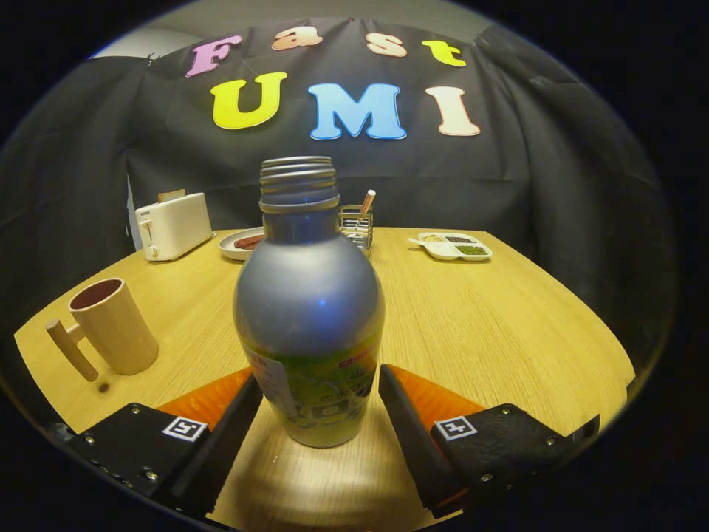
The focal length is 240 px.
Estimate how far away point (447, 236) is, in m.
0.50
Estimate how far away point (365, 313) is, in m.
0.08
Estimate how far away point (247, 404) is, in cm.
10.5
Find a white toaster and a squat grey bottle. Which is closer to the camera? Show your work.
White toaster: at (173, 220), depth ≈ 52.3 cm
Squat grey bottle: at (307, 296), depth ≈ 7.5 cm
Depths: 7.5 < 52.3
Closer: squat grey bottle
